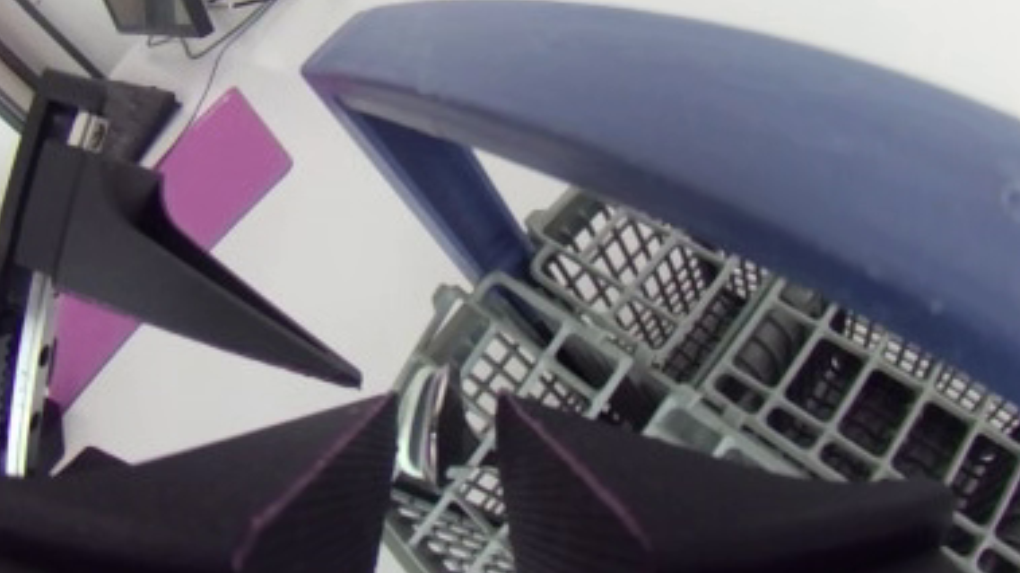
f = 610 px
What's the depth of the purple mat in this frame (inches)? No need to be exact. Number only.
22

